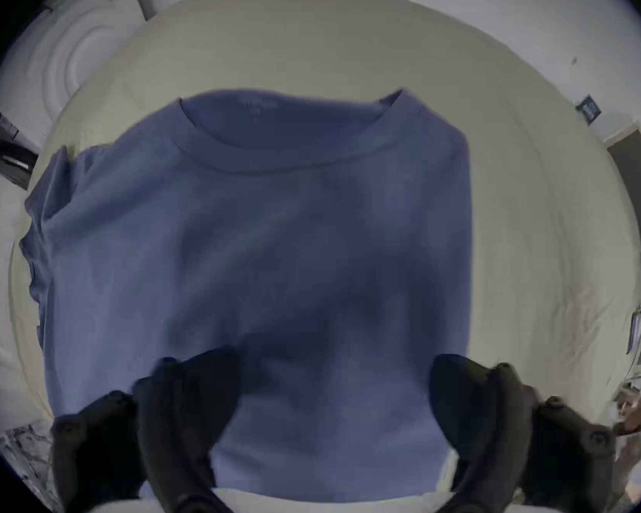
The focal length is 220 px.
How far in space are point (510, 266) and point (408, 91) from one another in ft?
0.568

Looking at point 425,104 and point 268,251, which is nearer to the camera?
point 268,251

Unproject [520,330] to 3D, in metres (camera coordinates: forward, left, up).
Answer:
(0.118, -0.158, -0.059)

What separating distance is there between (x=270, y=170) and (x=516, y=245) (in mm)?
191

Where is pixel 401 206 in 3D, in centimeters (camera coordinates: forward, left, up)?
(11.9, -4.7, 2.9)

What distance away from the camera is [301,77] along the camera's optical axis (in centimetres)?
14.2

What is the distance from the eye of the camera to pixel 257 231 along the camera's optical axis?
0.111 metres

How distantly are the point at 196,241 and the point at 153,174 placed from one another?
6.0 cm

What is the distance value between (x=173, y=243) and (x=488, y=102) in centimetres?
33.2

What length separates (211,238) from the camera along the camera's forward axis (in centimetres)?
10.8

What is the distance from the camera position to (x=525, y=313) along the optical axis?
0.120 meters

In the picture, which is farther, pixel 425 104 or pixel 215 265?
pixel 425 104

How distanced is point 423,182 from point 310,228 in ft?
0.250

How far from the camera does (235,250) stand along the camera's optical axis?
0.355 feet

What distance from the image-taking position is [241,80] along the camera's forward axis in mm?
139

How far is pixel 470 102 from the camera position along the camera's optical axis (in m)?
0.155

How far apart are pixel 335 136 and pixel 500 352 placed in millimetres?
192

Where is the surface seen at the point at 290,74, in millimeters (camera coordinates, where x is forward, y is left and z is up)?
(142, 28, 154)

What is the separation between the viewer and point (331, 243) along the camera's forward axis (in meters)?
0.113

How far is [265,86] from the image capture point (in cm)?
13.8

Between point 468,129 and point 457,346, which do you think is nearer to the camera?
point 457,346
